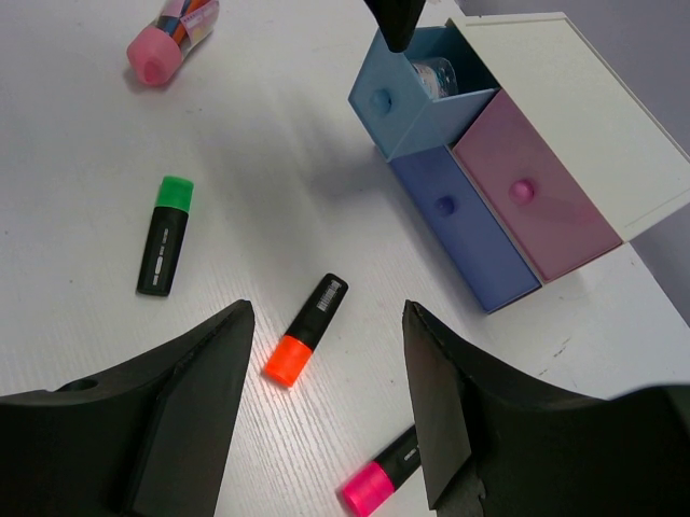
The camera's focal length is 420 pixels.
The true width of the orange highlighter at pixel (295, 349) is 1.0 inches.
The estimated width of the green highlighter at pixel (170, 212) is 1.0 inches.
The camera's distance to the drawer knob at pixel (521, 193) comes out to 13.5 inches.
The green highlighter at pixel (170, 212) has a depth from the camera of 13.6 inches.
